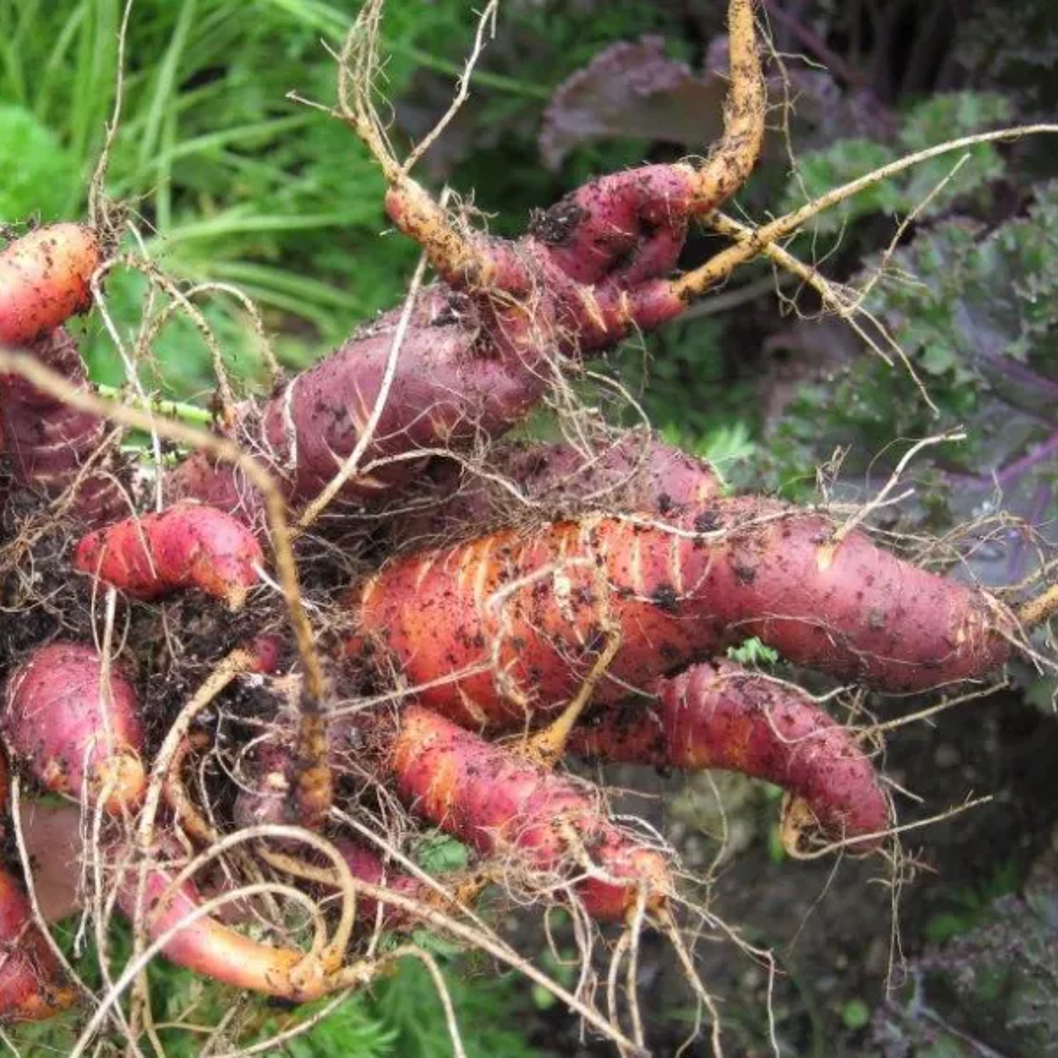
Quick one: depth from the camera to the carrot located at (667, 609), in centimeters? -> Its depth is about 43 cm.
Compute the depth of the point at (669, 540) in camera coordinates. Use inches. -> It's about 17 in away.
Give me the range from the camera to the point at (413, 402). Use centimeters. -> It's 44 cm away.
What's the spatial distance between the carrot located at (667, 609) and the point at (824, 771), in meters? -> Estimated: 0.06 m.
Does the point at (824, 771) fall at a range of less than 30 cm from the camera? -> No
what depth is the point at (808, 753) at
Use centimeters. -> I'd estimate 46 cm.
